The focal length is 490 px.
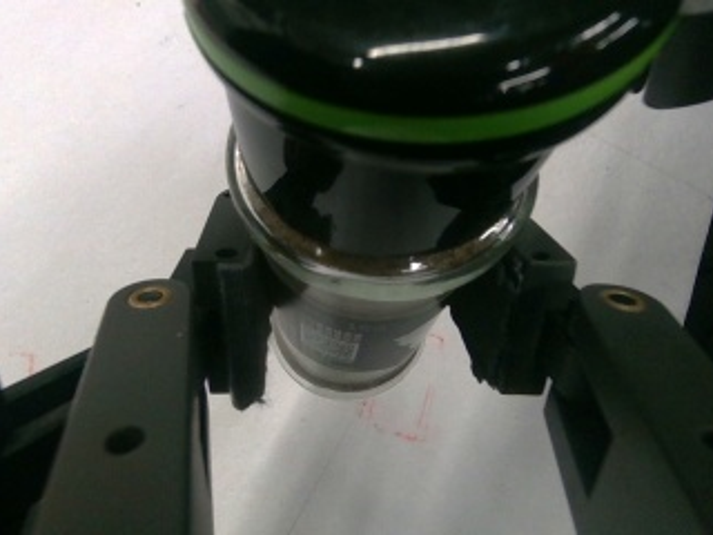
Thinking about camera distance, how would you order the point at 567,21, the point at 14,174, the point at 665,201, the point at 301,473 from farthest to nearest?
the point at 665,201
the point at 14,174
the point at 301,473
the point at 567,21

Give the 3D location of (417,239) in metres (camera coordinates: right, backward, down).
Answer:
(0.009, -0.071, -0.004)

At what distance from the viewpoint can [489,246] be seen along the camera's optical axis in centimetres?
7.9

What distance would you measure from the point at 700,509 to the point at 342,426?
14.6 centimetres

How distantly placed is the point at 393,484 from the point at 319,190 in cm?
14.7

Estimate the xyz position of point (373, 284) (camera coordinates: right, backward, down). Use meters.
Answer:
(0.002, -0.077, 0.003)

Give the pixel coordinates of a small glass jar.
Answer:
(357,335)

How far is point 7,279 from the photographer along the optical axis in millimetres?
185

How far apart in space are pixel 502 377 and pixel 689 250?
8.09 inches

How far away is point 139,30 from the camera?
24.8 centimetres

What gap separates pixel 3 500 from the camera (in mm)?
58

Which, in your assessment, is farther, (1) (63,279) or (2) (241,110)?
(1) (63,279)

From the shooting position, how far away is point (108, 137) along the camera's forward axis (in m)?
0.218

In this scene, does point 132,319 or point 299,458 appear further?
point 299,458

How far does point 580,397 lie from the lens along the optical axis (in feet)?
0.259

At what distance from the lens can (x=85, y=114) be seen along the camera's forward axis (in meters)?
0.221

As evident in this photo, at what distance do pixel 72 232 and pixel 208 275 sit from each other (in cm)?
14.8

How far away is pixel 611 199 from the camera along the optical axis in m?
0.251
